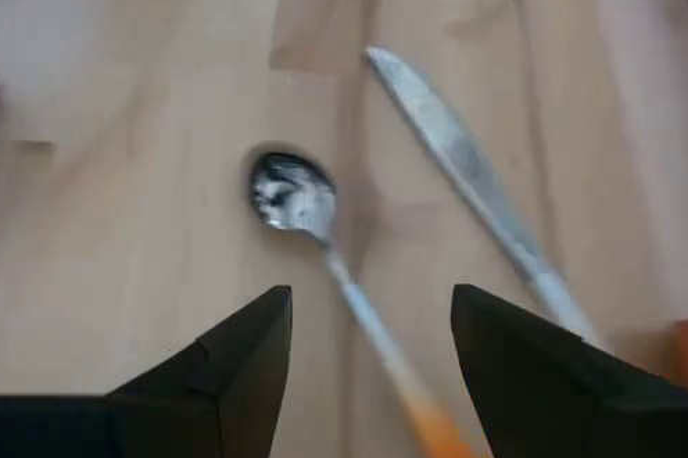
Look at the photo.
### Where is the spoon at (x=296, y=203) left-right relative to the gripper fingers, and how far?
That's 2.4 cm left.

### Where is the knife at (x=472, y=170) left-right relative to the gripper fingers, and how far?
That's 5.3 cm right.

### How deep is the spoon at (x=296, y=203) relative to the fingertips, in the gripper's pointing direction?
About 7.5 cm.

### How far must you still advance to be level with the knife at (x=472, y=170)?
Estimated 9.9 cm.

